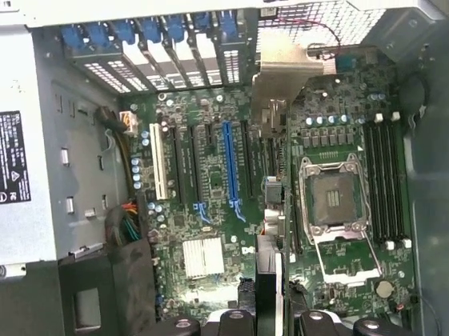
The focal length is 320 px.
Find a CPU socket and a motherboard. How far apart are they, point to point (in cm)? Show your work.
CPU socket: at (334, 206), depth ≈ 37.1 cm
Motherboard: at (205, 170), depth ≈ 36.8 cm
Difference in the image plane ≈ 15.8 cm
Depth difference = 37.1 − 36.8 = 0.3 cm
Distance = √(difference in the image plane² + depth difference²) = √(15.8² + 0.3²) = 15.8 cm
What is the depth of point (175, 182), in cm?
36.5
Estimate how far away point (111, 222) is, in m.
0.299
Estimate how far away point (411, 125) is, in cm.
35.5
